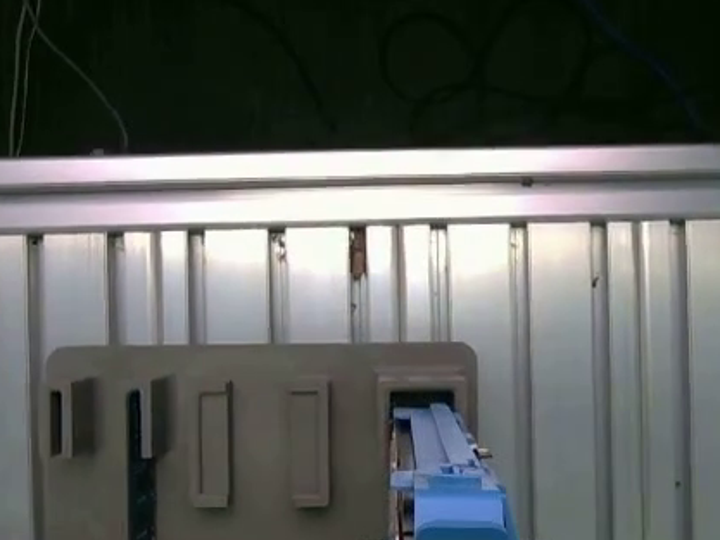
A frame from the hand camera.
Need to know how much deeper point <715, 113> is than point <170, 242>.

0.827 m

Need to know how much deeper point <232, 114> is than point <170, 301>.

0.864 m

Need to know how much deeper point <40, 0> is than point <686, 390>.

0.909 m

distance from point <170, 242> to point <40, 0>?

1.100 m

